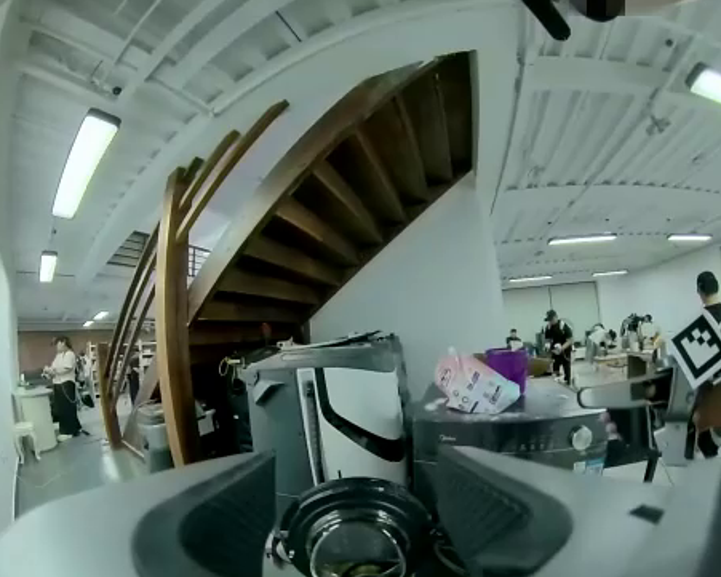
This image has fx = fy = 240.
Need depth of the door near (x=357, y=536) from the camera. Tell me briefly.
Around 1.4 ft.
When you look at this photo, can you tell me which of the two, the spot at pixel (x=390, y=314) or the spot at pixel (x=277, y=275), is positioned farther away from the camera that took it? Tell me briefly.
Looks like the spot at pixel (x=390, y=314).
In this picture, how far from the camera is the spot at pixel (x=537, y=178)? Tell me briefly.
7.1 ft or so.
